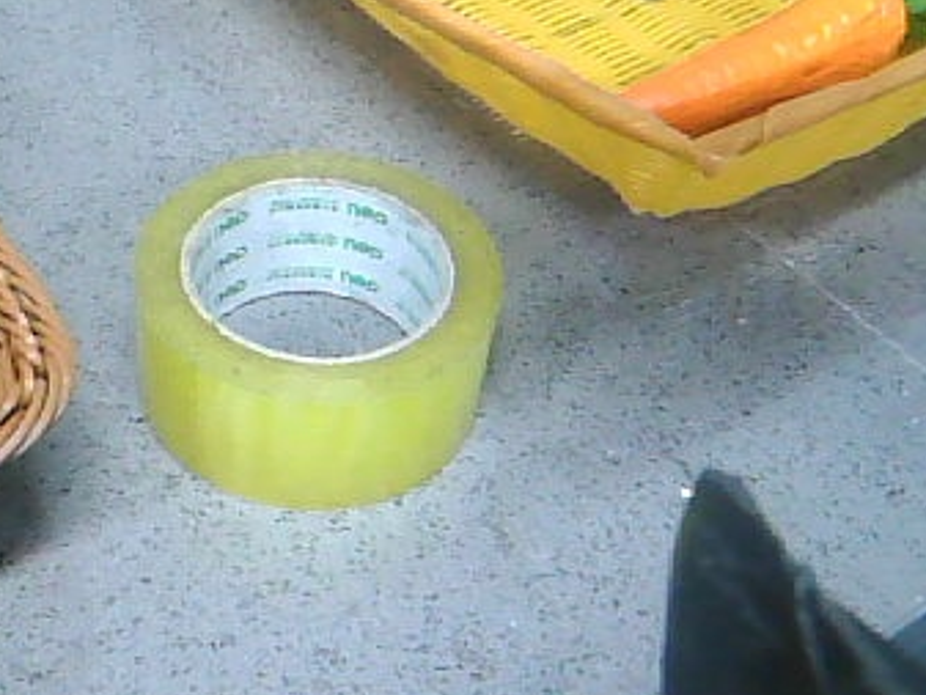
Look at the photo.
Which way would a fan aimed from the tape at the carrot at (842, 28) push the air, left or right as seen by the camera?
right
If the image were cropped to keep only x < width / 2, would the carrot be cut out?
yes
With y pointing up, when moving the mouse from the carrot to the tape, is the vertical offset positive or negative?
negative
If the image were mistakenly rotated 180 degrees, which side of centre would the tape land on, right or left?
right
If the photo were flipped upside down, which of the carrot or the tape would end up nearer the top edge?
the tape
